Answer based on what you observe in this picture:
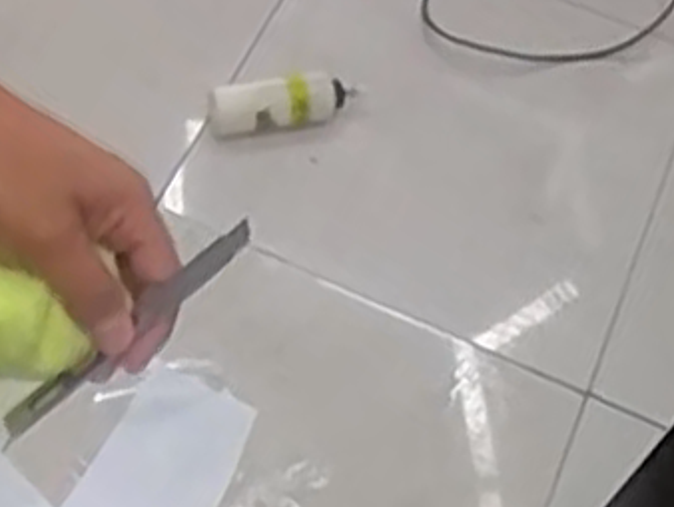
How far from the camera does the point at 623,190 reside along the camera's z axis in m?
1.742

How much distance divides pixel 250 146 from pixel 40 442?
464 millimetres

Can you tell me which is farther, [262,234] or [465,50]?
[465,50]

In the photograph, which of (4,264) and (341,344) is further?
(341,344)

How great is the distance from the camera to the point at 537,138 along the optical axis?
69.91 inches

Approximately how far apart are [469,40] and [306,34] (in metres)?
0.287

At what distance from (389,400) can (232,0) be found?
72.6 centimetres

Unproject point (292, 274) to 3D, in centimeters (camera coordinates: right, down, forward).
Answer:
(-5.6, 2.6, 154.6)

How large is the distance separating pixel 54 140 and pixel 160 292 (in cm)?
7.6

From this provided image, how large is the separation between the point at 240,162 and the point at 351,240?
0.570ft

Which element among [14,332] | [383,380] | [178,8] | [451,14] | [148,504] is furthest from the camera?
[178,8]

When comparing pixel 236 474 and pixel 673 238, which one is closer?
pixel 236 474

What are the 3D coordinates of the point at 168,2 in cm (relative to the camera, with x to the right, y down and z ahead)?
(-26.2, -39.0, 192.2)

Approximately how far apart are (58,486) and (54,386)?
852 mm

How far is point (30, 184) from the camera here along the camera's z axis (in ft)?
1.538

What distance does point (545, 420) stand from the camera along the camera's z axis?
146.4 centimetres

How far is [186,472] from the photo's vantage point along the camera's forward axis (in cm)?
135.6

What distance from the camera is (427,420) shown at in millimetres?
1491

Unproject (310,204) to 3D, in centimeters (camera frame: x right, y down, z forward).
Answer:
(-3.5, -6.3, 159.0)

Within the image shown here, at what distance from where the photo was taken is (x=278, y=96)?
5.071ft

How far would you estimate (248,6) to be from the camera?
189.4 centimetres

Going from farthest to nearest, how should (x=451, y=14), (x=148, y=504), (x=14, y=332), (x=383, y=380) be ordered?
(x=451, y=14)
(x=383, y=380)
(x=148, y=504)
(x=14, y=332)

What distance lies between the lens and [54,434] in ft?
4.430
